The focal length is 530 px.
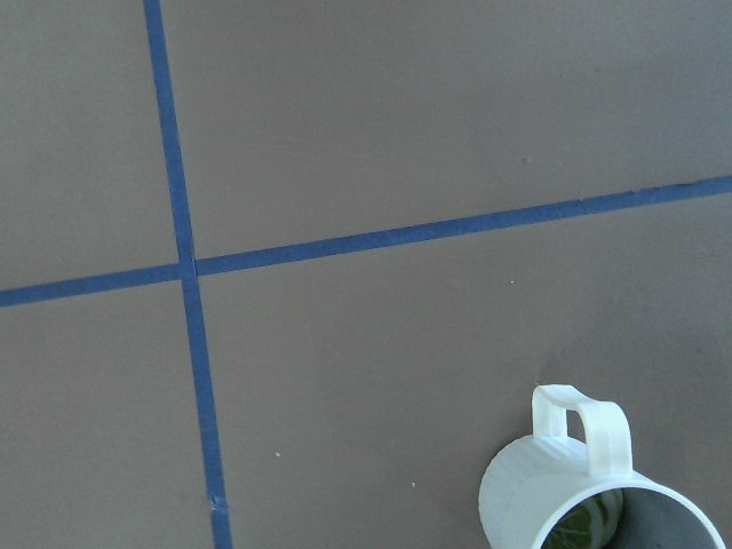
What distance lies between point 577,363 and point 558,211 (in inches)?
3.55

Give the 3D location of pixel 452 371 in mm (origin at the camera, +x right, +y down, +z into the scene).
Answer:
(50, 54, 309)

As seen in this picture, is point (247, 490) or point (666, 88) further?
point (666, 88)

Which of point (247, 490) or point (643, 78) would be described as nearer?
point (247, 490)

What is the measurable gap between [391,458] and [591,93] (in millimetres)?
248

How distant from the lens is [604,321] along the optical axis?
31.2 centimetres

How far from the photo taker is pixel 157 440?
11.95 inches

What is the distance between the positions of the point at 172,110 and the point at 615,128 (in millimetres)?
267

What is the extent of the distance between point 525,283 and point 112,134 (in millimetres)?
260

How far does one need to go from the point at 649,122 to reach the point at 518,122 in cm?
7.9

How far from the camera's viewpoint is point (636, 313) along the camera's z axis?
0.313 metres

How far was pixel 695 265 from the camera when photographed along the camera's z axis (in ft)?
1.033

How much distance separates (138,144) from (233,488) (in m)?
0.208

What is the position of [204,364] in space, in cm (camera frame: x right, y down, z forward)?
(-9.4, 5.0, 30.7)

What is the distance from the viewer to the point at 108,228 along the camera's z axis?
312mm

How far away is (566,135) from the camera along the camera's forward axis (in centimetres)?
32.0

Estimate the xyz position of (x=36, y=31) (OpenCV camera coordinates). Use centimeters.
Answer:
(-20.0, -14.9, 31.9)

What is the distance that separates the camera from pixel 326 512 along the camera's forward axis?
0.992ft

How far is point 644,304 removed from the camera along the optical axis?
1.027 feet

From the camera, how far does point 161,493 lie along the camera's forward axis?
0.989 ft
